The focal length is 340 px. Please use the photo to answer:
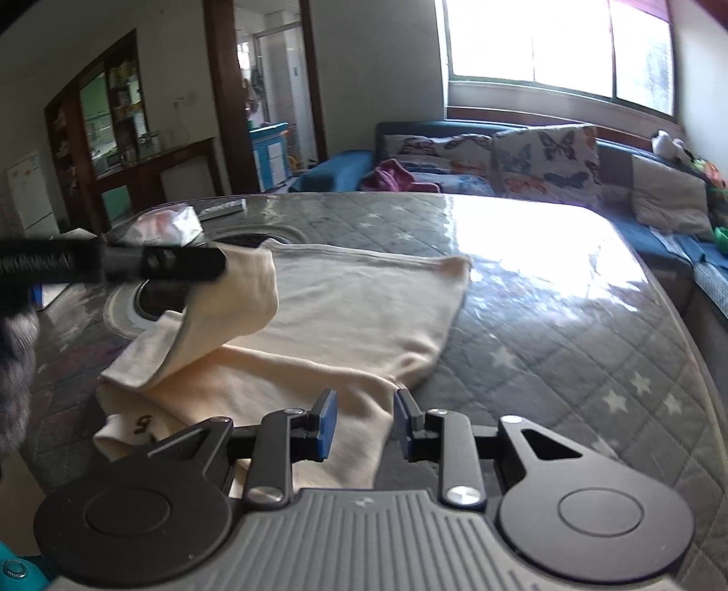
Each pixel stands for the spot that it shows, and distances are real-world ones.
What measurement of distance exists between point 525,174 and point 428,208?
4.488 ft

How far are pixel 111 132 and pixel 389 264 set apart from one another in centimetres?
571.2

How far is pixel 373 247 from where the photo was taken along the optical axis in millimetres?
439

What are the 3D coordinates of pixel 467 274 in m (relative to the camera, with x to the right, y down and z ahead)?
(0.110, -0.046, 0.346)

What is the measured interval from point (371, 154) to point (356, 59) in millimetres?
696

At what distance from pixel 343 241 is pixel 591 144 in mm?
1769

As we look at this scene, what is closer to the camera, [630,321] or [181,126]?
[630,321]

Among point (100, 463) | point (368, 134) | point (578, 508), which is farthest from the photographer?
point (368, 134)

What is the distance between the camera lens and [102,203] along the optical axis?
2843mm

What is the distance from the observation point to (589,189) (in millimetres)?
1436

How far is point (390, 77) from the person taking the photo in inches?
65.79

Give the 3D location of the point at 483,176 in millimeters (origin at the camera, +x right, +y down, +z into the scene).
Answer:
(644, -767, 1632)

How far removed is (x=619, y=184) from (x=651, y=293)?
69.56 inches

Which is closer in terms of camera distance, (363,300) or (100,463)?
(100,463)

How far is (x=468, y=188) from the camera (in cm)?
152.3

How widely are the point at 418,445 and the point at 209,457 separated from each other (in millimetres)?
60

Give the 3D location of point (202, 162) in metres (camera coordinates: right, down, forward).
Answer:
(-1.315, -1.261, 2.291)

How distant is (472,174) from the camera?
161.9 centimetres

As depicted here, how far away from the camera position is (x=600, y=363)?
0.762 feet

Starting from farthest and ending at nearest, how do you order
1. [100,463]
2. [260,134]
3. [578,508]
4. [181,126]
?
[260,134]
[181,126]
[100,463]
[578,508]

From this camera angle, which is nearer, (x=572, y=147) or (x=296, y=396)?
(x=296, y=396)

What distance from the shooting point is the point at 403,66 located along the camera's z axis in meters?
1.614

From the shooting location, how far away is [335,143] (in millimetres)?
2017
